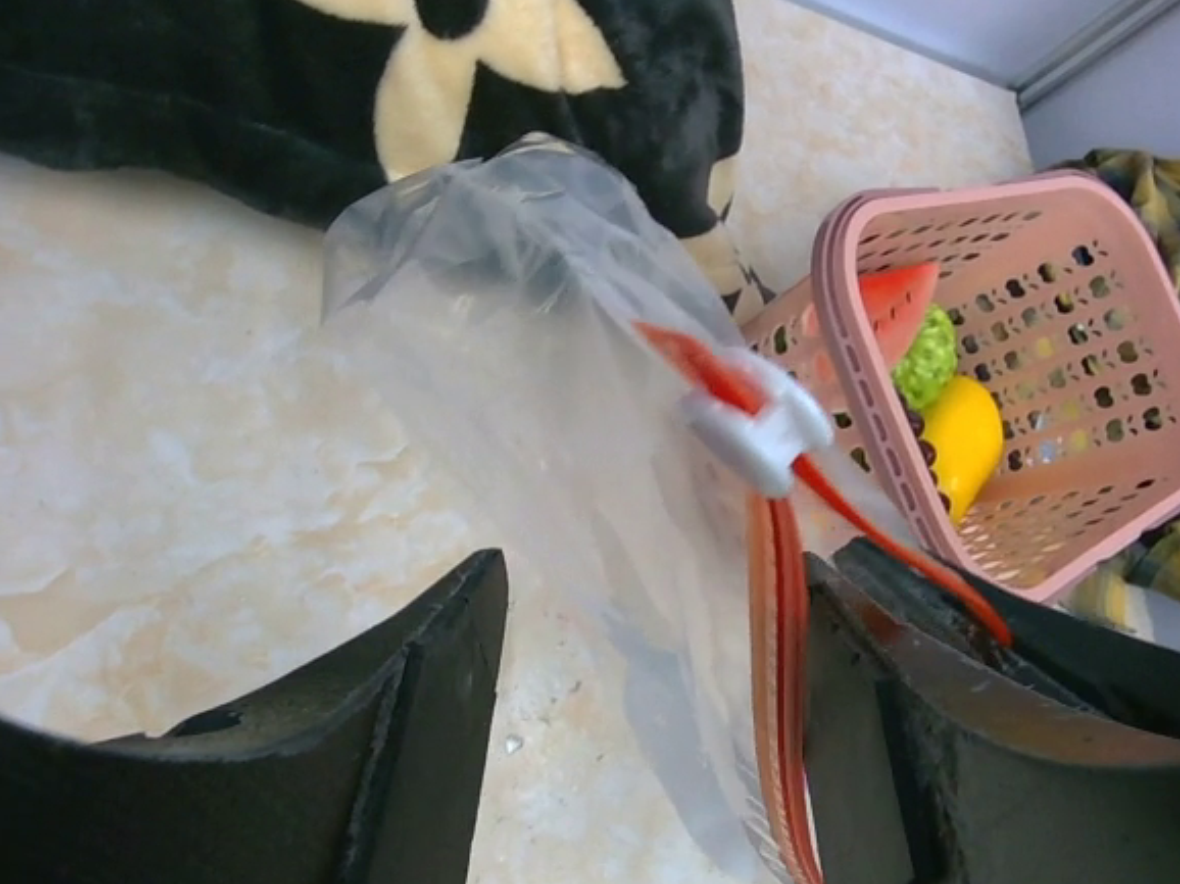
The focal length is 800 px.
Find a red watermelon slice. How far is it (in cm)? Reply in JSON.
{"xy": [897, 303], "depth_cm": 45.7}
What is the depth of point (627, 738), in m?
0.418
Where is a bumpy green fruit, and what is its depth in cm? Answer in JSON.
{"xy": [923, 358], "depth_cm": 49.9}
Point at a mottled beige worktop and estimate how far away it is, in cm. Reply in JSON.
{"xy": [141, 388], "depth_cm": 34.4}
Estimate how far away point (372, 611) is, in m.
0.370
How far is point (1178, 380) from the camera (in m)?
0.474
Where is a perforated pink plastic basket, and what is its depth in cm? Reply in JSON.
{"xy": [1121, 286], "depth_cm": 48.6}
